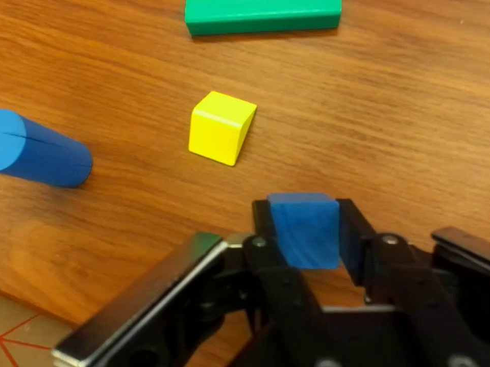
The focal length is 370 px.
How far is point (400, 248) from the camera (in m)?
0.123
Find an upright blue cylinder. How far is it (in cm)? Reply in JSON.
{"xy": [32, 150], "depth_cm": 17.7}
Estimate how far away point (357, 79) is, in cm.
21.5
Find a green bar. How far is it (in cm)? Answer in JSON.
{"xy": [264, 18], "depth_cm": 21.4}
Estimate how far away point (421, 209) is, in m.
0.199
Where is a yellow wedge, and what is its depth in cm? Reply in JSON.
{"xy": [219, 129], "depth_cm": 20.4}
